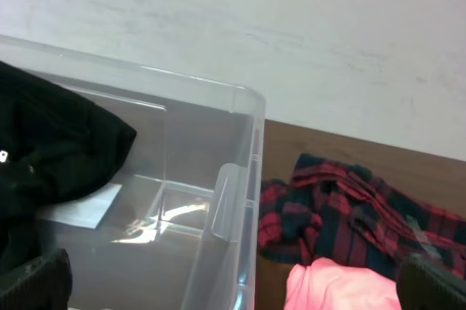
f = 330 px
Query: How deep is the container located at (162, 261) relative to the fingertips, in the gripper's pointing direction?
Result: 15.7 cm.
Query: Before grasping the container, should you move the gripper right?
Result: No.
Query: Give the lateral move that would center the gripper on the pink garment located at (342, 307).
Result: Right: 8.0 cm.
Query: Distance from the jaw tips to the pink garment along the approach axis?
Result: 10.5 cm.
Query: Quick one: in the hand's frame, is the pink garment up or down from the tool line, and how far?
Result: Down: 13.2 cm.
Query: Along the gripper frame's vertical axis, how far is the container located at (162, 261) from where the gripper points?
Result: Down: 13.7 cm.
